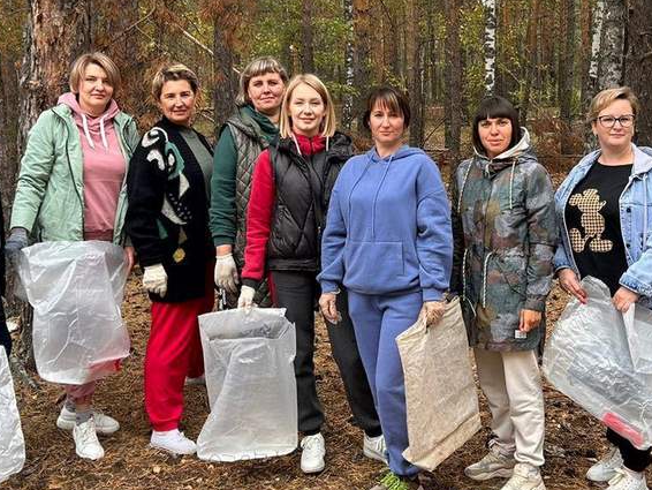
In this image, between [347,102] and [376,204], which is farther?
[347,102]

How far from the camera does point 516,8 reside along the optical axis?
16.4m

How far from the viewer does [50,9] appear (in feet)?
15.5

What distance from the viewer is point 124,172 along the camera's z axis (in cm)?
410

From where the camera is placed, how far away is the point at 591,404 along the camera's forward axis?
344cm

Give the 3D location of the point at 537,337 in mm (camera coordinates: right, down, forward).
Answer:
(936, 402, 3442)

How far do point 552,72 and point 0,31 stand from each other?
15297mm

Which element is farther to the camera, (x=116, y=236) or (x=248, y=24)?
(x=248, y=24)

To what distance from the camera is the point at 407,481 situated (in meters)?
3.52

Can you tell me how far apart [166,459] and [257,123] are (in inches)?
69.4

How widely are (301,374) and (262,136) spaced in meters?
1.15

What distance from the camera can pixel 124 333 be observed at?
4081 millimetres

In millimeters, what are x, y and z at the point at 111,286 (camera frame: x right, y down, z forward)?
(-1042, 191, 4014)

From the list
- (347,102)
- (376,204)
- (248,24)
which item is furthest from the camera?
(347,102)

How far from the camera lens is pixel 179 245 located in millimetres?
3940

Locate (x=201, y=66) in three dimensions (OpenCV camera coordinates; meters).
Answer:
(-1.56, -2.27, 9.96)

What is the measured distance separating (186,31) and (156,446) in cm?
326

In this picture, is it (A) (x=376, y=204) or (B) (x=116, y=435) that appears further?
(B) (x=116, y=435)

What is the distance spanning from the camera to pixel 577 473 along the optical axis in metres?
3.80

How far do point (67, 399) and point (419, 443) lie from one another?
206cm

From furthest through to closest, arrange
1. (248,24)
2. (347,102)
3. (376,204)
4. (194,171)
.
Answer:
(347,102)
(248,24)
(194,171)
(376,204)

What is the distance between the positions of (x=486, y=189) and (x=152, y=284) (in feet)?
5.49

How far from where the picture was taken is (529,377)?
3469 millimetres
